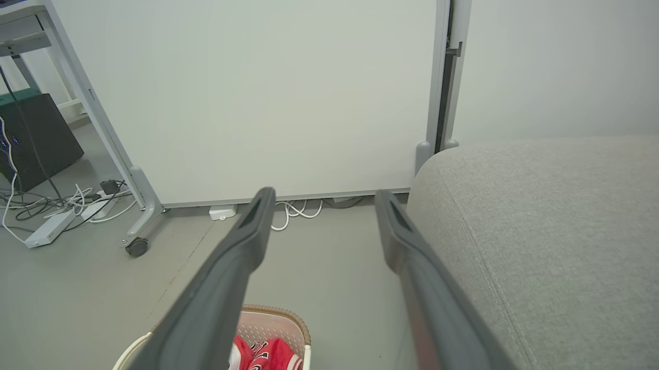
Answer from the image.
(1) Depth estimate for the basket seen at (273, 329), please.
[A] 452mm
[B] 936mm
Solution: [A] 452mm
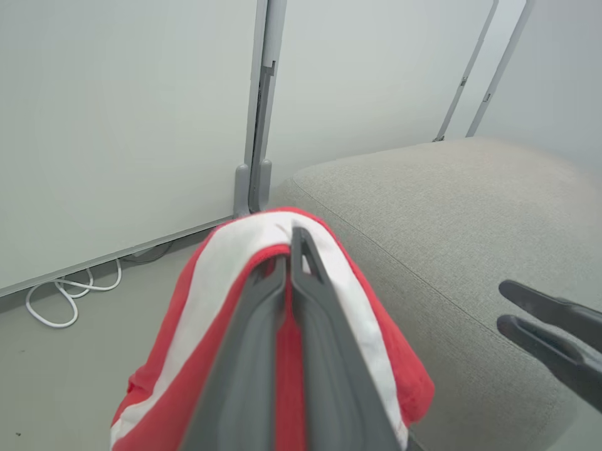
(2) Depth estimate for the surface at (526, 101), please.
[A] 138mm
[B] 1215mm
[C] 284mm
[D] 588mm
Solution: [B] 1215mm
